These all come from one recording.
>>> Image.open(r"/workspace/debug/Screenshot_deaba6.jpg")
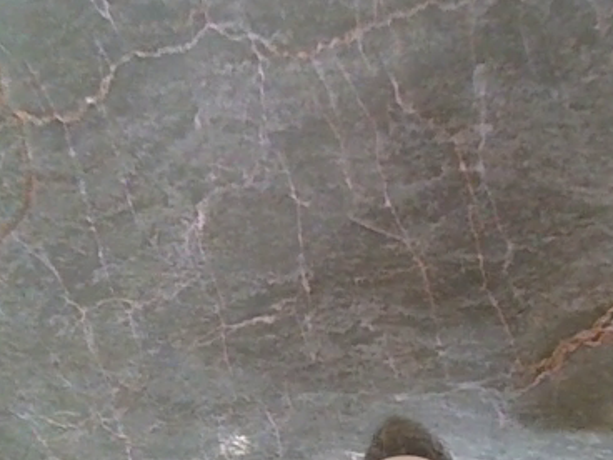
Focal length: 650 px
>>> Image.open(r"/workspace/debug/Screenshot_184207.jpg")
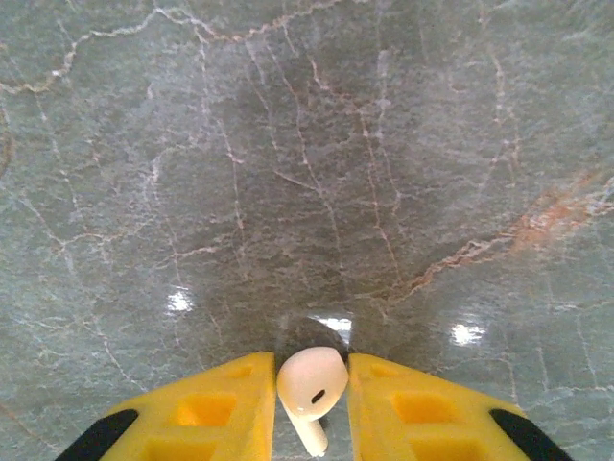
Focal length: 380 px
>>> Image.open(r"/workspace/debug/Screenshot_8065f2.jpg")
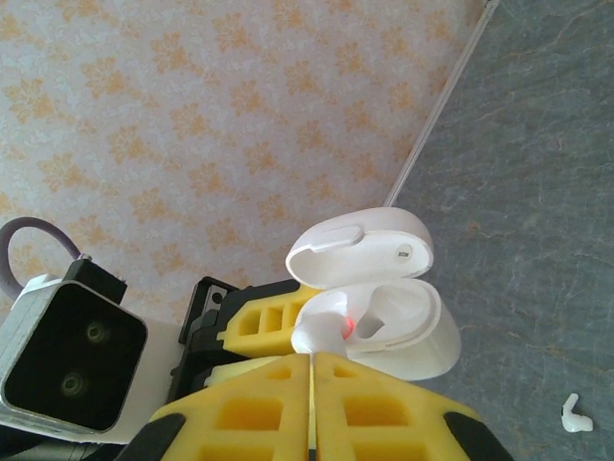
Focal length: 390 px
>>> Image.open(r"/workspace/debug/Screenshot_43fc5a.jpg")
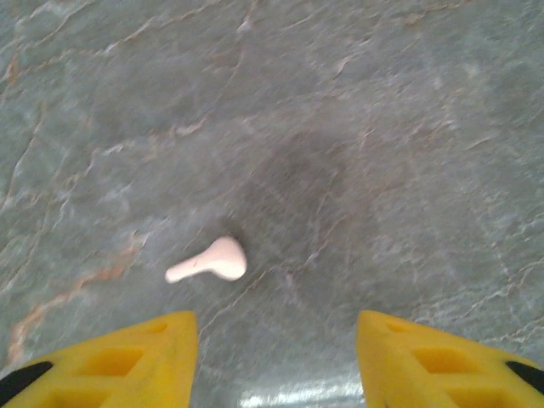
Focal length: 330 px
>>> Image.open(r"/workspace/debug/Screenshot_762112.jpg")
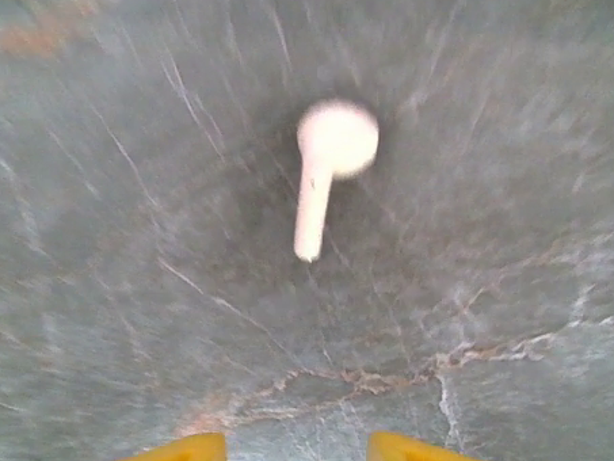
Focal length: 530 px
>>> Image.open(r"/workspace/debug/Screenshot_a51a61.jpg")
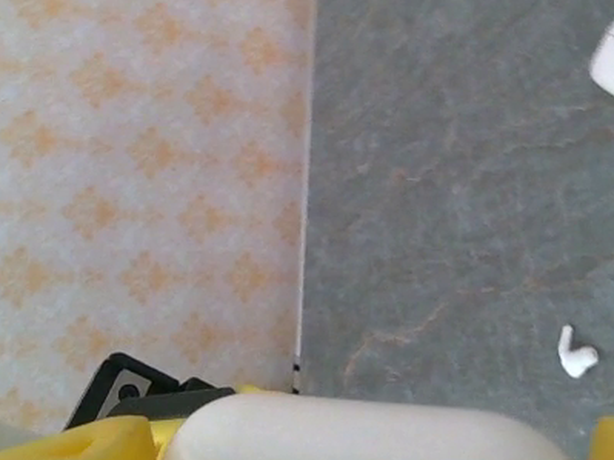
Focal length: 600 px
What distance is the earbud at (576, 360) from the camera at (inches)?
14.4 in
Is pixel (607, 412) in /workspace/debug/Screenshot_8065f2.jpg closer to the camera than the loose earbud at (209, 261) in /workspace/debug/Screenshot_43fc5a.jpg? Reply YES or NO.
NO
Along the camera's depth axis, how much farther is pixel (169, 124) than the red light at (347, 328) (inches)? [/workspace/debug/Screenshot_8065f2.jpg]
18.3 in
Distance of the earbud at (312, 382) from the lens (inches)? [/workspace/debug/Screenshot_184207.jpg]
3.3 in
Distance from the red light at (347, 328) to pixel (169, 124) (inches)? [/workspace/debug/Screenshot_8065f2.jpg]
21.4 in
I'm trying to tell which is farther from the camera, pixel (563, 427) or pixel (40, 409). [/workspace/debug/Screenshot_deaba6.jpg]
Pixel (40, 409)
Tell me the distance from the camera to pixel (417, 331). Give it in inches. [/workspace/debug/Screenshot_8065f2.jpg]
3.8 in
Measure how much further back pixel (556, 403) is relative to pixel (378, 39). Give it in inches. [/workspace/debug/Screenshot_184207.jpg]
1.0 in
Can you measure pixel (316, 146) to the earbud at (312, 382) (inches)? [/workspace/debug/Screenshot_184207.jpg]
2.0 in
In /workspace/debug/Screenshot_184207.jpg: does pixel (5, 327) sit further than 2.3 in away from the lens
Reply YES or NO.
YES
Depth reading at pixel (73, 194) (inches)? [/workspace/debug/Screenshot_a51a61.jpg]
26.4 in
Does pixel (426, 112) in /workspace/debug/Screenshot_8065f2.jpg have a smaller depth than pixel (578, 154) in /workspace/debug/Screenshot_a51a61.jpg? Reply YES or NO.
NO
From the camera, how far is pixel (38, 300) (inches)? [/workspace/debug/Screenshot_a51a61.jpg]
25.9 in
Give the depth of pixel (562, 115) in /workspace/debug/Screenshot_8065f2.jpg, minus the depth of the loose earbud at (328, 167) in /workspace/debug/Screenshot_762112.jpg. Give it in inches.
13.7 in
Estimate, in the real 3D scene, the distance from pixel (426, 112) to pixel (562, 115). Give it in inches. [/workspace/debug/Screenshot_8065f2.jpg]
12.0 in
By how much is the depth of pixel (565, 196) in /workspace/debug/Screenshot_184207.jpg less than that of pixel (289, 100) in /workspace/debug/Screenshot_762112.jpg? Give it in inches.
1.7 in
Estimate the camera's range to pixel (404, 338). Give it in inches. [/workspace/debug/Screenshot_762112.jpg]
4.9 in
